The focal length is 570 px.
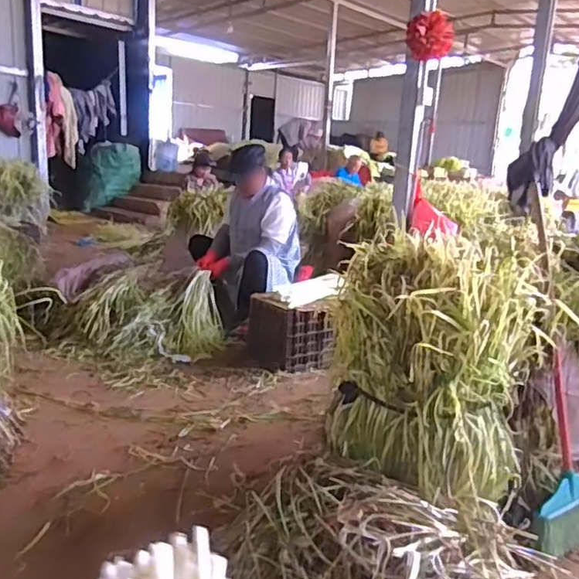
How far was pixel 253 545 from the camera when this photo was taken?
1095 millimetres

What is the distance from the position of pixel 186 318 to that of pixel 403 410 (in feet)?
5.596

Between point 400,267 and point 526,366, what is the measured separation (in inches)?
15.31

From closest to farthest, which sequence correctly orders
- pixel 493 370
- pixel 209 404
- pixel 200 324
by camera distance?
pixel 493 370, pixel 209 404, pixel 200 324

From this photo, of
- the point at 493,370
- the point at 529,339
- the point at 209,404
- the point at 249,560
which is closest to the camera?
the point at 249,560

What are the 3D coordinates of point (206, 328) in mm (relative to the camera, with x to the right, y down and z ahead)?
(-404, 191, 2746)

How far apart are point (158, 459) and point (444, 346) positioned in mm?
986

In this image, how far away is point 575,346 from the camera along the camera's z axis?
4.819 ft

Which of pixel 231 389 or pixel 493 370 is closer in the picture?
pixel 493 370

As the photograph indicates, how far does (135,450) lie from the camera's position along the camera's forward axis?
1751 mm

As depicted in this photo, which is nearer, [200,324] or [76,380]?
[76,380]

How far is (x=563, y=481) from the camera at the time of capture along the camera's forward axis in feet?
4.812

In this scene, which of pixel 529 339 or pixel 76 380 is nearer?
pixel 529 339

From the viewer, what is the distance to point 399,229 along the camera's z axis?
56.83 inches

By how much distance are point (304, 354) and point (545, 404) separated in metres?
1.151

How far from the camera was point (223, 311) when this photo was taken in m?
2.948

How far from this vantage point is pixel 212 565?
32.1 centimetres

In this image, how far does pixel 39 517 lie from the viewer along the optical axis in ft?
4.657

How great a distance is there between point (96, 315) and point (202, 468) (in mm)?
1220

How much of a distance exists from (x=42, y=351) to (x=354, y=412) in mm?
1678

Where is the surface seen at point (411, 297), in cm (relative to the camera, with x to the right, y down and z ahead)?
(25.1, 1.6, 115.8)

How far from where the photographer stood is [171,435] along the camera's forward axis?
6.000 ft

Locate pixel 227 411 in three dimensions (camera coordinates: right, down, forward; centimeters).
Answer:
(-22.2, 43.9, 204.2)
